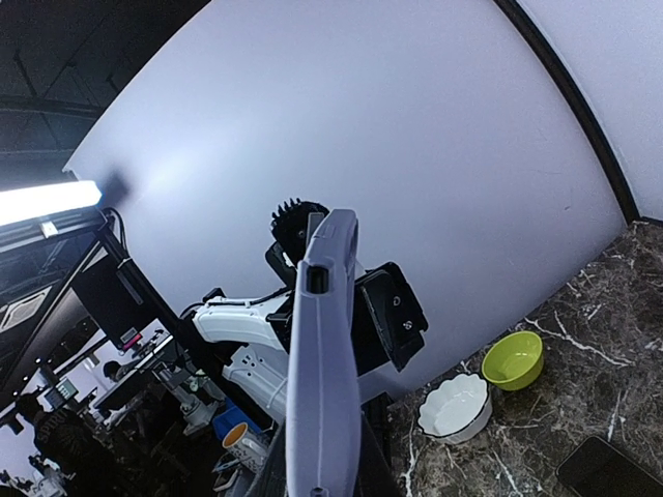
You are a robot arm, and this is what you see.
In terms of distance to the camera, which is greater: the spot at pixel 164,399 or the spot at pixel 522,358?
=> The spot at pixel 164,399
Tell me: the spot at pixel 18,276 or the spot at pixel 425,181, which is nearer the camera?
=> The spot at pixel 425,181
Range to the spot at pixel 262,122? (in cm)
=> About 66.9 centimetres
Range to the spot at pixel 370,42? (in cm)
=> About 61.3 centimetres
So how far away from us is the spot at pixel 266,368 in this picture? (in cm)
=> About 56.4 centimetres
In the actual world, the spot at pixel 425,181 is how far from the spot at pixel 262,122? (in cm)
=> About 34.1 centimetres
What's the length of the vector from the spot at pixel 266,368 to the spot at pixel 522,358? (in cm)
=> About 44.2 centimetres
